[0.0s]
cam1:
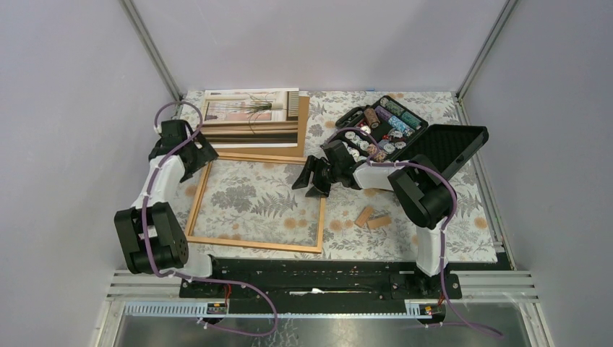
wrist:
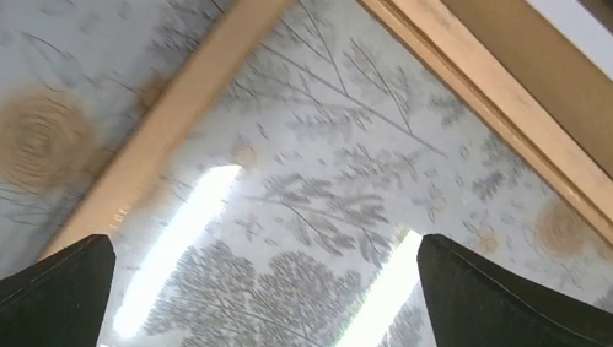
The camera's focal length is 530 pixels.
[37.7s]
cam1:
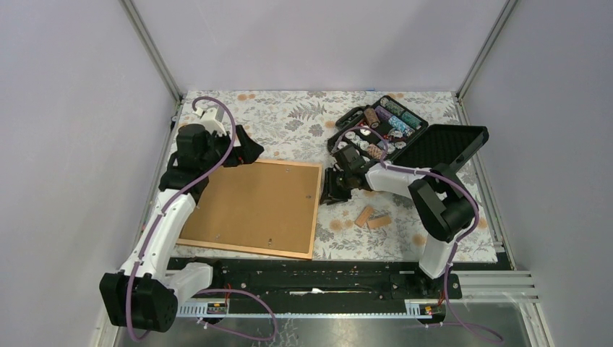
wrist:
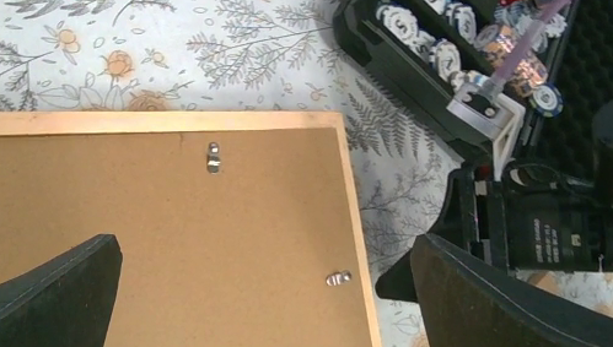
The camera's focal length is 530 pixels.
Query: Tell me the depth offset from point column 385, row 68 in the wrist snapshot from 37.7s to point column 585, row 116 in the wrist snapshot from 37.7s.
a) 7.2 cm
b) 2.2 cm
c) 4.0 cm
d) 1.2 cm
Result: a
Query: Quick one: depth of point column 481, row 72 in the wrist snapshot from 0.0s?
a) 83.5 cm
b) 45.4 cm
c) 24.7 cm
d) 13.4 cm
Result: c
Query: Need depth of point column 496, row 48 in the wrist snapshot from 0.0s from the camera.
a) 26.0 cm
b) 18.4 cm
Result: a
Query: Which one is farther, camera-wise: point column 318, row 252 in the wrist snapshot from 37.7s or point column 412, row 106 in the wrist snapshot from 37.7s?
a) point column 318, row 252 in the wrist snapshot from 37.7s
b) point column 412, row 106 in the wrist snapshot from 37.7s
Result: b
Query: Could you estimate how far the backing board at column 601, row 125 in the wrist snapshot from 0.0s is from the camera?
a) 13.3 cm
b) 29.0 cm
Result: b
